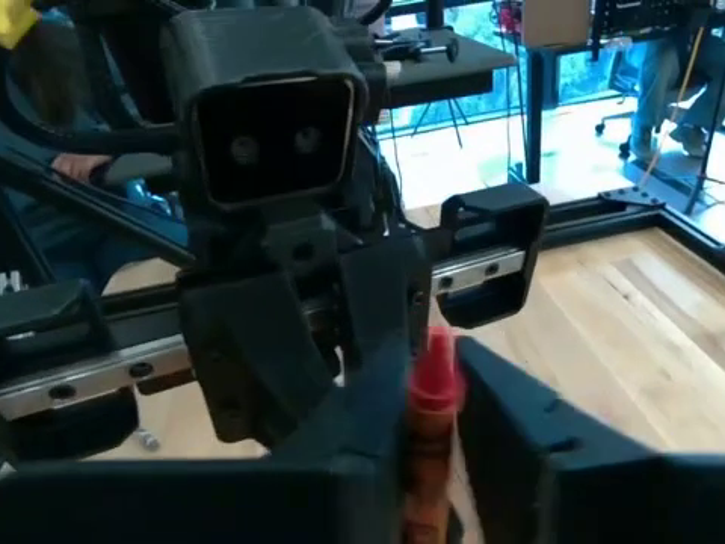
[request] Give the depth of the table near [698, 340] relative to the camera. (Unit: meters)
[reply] ~0.427 meters.
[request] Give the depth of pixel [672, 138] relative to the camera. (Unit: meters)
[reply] ~2.664 meters.
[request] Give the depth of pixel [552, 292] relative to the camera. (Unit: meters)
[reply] ~0.522 meters.
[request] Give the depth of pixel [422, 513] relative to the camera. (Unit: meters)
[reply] ~0.090 meters.
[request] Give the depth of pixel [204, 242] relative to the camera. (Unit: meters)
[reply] ~0.155 meters.
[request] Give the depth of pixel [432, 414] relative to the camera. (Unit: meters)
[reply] ~0.079 meters.
